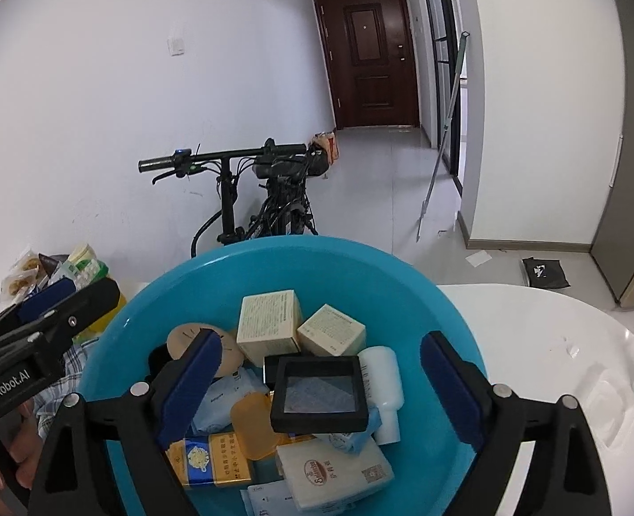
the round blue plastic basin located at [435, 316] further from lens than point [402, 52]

no

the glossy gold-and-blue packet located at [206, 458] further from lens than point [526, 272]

no

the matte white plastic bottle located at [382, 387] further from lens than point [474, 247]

no

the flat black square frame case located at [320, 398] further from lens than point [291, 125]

no

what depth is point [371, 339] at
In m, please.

roughly 0.255 meters

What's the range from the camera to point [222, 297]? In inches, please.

roughly 12.0 inches

